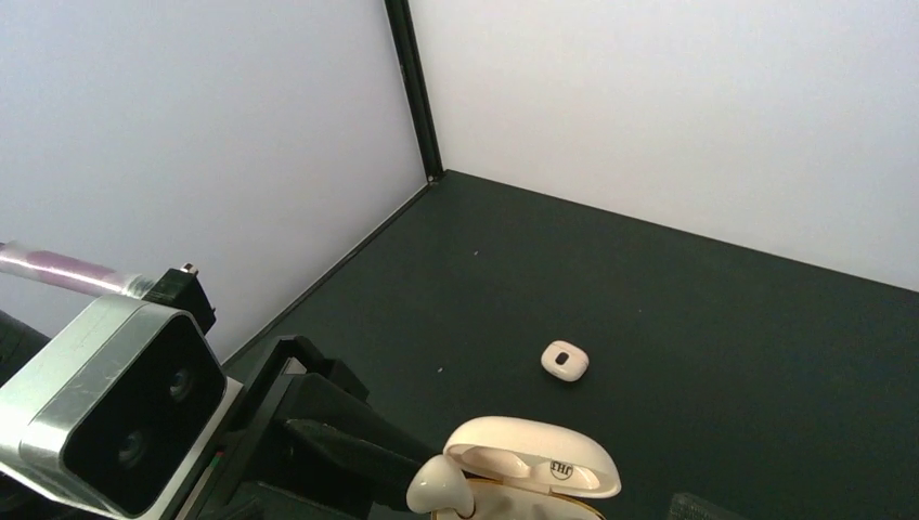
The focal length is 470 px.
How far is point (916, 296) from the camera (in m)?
0.581
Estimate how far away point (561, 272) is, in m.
0.711
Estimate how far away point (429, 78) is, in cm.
86.6
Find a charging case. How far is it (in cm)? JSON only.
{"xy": [542, 459], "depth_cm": 14.0}
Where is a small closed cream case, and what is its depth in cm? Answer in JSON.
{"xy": [564, 360], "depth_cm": 58.3}
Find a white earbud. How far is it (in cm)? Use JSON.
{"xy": [440, 486], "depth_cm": 14.4}
